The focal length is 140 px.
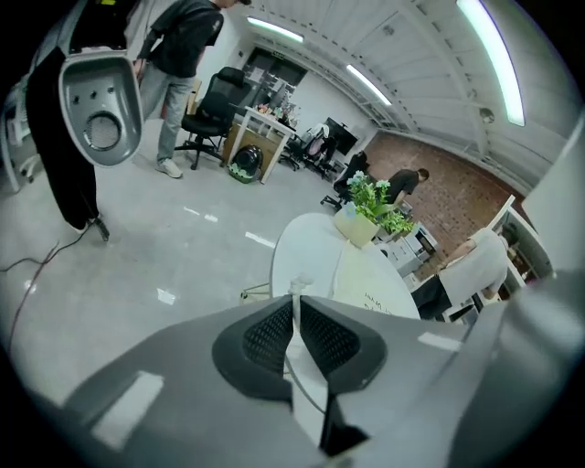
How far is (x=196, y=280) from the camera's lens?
62.3 cm

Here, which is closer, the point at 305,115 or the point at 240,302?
the point at 240,302

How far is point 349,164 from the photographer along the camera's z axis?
207.7cm

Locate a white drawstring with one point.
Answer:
(295, 295)

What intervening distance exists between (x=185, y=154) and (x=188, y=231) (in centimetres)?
118.6

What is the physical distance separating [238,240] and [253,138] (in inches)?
48.98

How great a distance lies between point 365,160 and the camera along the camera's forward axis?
6.920 ft

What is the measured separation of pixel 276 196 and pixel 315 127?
2.10m

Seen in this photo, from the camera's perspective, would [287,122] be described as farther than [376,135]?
No

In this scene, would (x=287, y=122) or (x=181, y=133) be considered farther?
(x=287, y=122)

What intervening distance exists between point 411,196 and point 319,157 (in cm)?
286.1

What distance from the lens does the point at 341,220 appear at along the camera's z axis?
1.196 ft

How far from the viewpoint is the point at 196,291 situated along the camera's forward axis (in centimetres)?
59.2

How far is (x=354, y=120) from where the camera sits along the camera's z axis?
3514 mm

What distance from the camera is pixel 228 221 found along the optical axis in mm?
1013

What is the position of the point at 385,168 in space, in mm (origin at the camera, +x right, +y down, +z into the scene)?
(2389, -1668, 3076)

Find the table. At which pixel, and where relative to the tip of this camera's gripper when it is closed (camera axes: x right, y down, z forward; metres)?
[303,241], offset (0.008, -0.036, 0.137)

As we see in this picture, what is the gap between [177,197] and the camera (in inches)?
34.00

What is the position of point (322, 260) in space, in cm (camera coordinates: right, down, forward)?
(4.9, 5.1, 23.8)

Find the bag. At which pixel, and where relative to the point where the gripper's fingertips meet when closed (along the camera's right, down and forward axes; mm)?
(366,285), offset (140, 58, 147)
